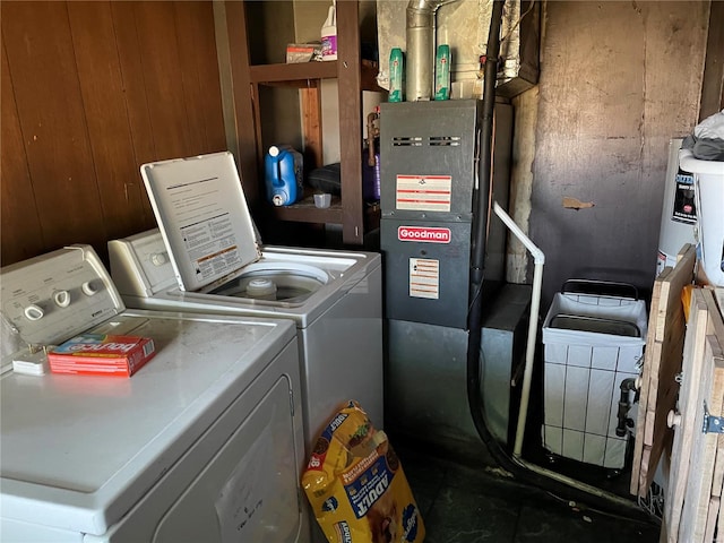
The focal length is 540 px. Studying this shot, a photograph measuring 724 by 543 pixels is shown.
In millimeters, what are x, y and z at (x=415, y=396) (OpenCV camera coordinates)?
(230, 536, 2295)

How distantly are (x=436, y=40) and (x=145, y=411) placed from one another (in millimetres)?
1605

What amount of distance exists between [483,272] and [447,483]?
89 cm

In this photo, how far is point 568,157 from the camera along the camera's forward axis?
2506mm

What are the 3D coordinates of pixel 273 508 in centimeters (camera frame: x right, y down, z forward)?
(-22, 57, 130)

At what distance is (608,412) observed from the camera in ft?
7.07

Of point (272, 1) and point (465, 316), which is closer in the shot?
point (465, 316)

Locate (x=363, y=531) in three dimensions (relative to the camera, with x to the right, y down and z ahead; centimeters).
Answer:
(0, 72, 148)

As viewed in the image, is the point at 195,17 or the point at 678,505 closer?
the point at 678,505

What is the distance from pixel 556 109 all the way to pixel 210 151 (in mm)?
1565

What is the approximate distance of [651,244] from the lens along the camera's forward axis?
2.48m

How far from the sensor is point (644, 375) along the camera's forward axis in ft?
4.60

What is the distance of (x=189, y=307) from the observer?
1.57 m

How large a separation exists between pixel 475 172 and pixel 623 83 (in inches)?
38.9

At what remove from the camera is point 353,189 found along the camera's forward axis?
213 centimetres

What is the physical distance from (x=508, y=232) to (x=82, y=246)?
193 cm

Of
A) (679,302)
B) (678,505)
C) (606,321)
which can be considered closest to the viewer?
(678,505)

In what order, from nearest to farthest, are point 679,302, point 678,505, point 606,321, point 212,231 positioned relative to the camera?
1. point 678,505
2. point 679,302
3. point 212,231
4. point 606,321

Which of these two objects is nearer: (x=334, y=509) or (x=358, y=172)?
(x=334, y=509)

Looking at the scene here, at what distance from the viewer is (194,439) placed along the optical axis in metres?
0.97

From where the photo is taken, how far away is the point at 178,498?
3.04 ft

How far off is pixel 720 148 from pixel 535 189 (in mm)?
1477

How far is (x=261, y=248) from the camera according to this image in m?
2.13
